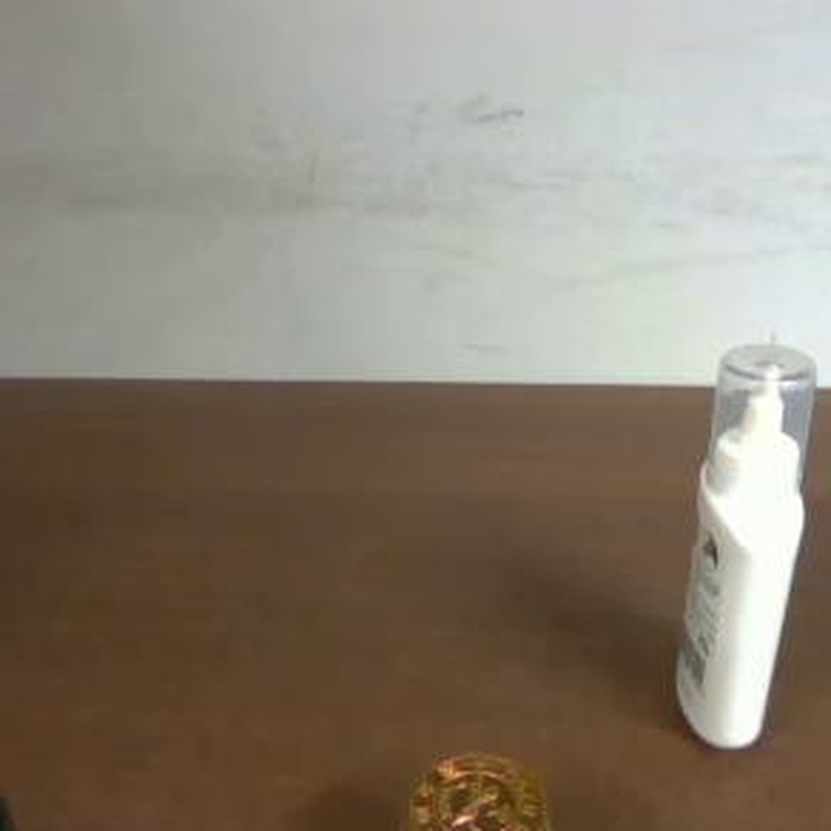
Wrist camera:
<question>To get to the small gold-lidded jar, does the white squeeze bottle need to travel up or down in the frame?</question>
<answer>down</answer>
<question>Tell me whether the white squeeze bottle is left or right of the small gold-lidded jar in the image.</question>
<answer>right</answer>
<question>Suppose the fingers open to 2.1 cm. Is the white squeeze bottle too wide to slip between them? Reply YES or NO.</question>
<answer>YES</answer>
